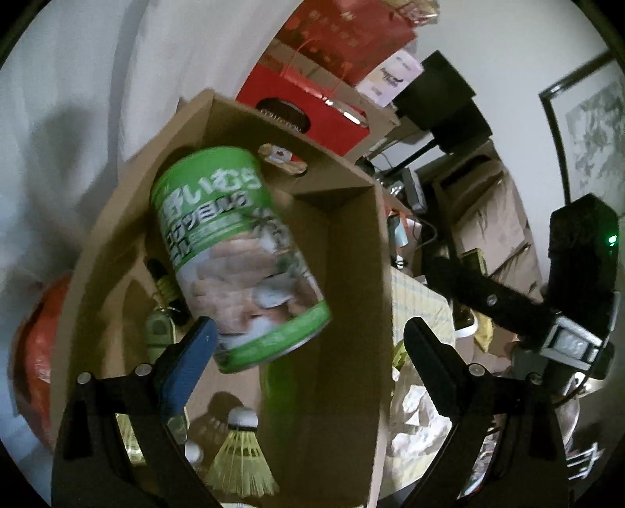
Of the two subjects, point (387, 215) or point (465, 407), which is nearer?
point (465, 407)

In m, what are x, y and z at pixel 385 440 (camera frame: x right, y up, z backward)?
(0.062, -0.157, -0.147)

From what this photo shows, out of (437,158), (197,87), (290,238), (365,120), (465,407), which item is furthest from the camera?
(437,158)

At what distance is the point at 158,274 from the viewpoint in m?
0.181

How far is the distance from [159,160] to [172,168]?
0.047ft

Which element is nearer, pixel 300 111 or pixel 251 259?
pixel 251 259

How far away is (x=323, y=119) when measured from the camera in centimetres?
42.2

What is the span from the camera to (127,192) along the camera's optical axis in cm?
11.4

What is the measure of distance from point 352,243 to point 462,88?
58.2 centimetres

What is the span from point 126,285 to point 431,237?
0.948m

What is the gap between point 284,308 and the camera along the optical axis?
13.7cm

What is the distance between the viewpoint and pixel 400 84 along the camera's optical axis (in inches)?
17.59

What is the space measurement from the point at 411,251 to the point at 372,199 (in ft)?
2.114

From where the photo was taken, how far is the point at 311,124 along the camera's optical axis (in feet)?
1.424

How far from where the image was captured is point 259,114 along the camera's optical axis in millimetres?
212

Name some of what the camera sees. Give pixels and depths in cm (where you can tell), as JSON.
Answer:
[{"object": "open box", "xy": [351, 273], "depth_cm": 25.9}, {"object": "yellow shuttlecock", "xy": [240, 460]}, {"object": "can", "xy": [238, 257], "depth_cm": 13.6}]

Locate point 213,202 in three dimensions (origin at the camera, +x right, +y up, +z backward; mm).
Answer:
(-61, 30, -139)

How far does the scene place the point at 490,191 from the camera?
80.3 centimetres
